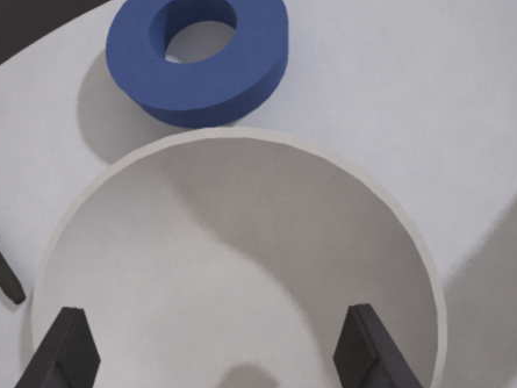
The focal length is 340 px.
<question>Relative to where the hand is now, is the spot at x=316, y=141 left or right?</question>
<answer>right</answer>
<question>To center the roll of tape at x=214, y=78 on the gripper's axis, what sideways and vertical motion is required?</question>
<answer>left by 0.000 metres and up by 0.058 metres</answer>
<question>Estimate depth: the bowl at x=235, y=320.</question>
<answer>0.112 metres</answer>
